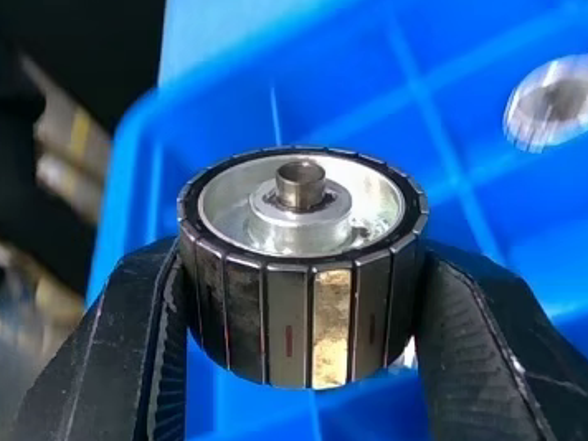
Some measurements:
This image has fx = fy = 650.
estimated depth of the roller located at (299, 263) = 3.2 inches
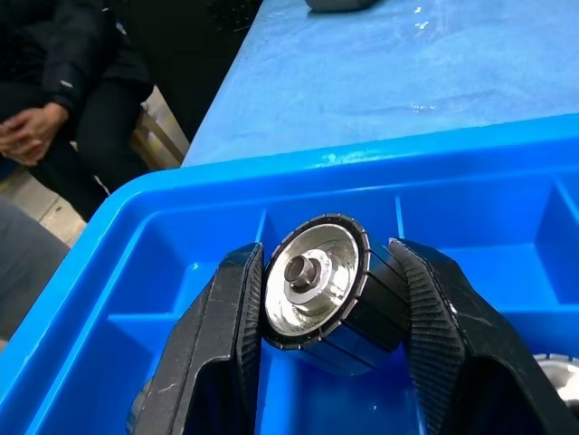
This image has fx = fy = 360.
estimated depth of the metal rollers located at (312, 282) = 3.2 inches
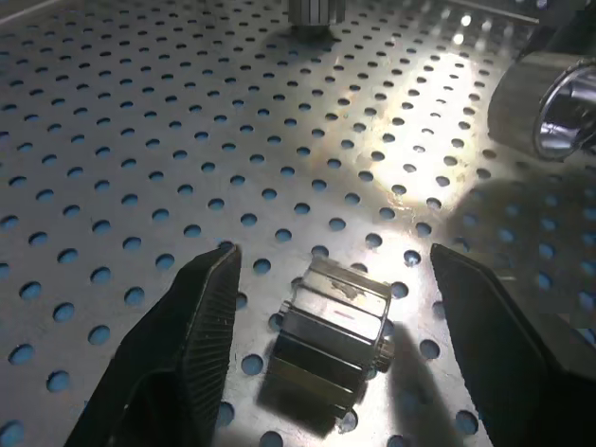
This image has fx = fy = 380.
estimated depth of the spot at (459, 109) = 7.7 inches
